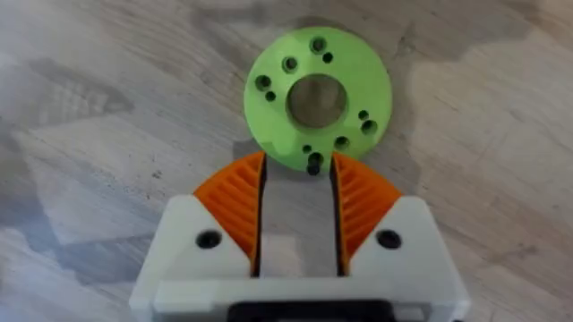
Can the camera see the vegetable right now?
No.
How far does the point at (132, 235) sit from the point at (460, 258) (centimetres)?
25.7 cm.
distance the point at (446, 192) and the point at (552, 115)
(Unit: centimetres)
8.1 cm.
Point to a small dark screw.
(312, 167)
